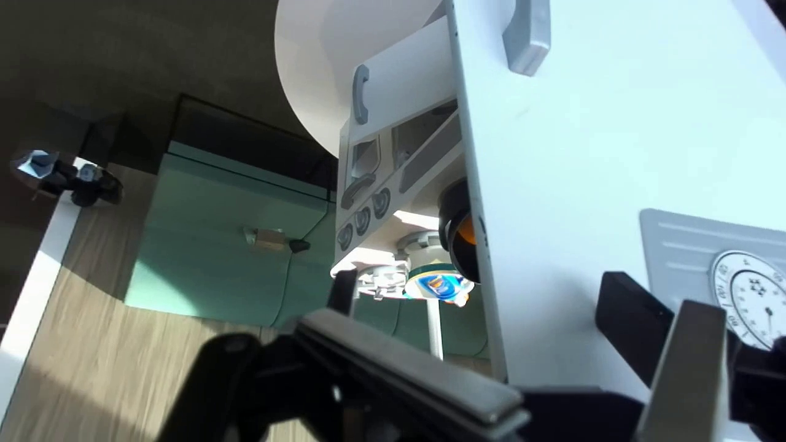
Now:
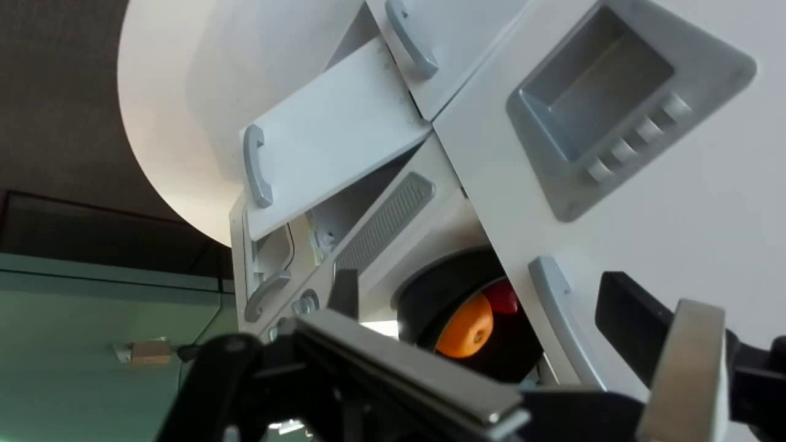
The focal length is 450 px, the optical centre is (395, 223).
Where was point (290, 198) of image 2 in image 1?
[379, 119]
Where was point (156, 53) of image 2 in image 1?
[304, 1]
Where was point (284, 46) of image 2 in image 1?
[397, 0]
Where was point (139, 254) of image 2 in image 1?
[269, 160]
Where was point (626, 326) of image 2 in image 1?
on the gripper
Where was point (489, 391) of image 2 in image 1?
on the gripper
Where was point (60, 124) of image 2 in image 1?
[224, 44]
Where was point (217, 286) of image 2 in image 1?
[326, 196]
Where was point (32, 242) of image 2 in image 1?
[194, 138]
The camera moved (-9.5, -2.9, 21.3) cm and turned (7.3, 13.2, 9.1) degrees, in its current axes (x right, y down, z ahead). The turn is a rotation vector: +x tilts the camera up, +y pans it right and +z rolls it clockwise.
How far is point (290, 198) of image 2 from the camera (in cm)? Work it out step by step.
Same point in image 1: (379, 119)
Lens distortion: small
Without the rotation = (379, 119) rotated by (-7.3, -13.2, -9.1) degrees = (262, 187)
Parallax in x = 262 - 290 = -28 px
Pixels from centre = 262 - 395 = -133 px
Depth = (focal length * move right - pixels from centre * move ahead) / parallax = (450 * (-9.5) - (-133) * 21.3) / (-28) = (-4275 - (-2832.9)) / (-28) = -1442.1 / (-28) = 51.5 cm
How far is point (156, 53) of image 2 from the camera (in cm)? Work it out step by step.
Same point in image 1: (304, 1)
Lens distortion: small
Without the rotation = (304, 1) rotated by (-7.3, -13.2, -9.1) degrees = (165, 79)
Parallax in y = 79 - 53 = 26 px
Pixels from centre = 79 - 223 = -144 px
Depth = (focal length * move down - pixels from centre * move ahead) / parallax = (450 * (-2.9) - (-144) * 21.3) / 26 = (-1305 - (-3067.2)) / 26 = 1762.2 / 26 = 67.8 cm
